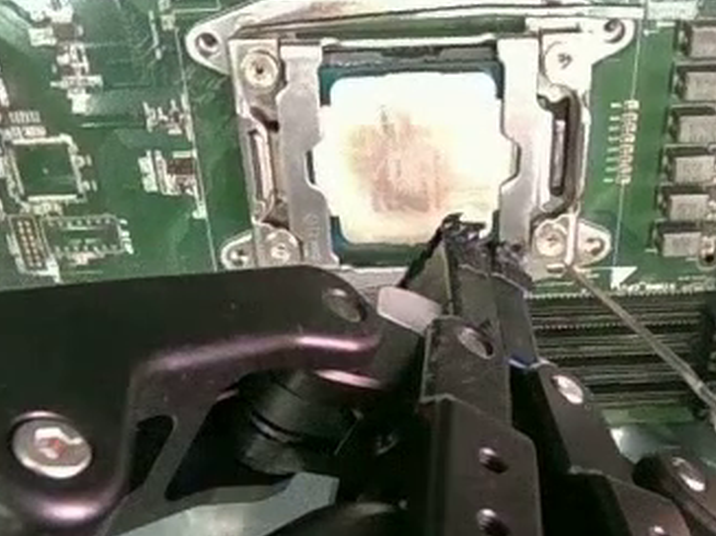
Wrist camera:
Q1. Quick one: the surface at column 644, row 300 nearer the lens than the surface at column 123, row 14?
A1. nope

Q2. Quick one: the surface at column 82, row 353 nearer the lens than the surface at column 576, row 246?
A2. yep

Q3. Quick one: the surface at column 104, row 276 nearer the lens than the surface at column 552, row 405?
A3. nope

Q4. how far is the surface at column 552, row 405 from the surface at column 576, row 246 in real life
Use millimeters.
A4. 117 millimetres

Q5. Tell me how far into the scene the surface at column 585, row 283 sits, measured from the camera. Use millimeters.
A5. 225 millimetres

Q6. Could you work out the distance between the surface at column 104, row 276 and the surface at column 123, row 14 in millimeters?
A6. 71 millimetres

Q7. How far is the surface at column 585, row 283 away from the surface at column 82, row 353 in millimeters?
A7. 167 millimetres

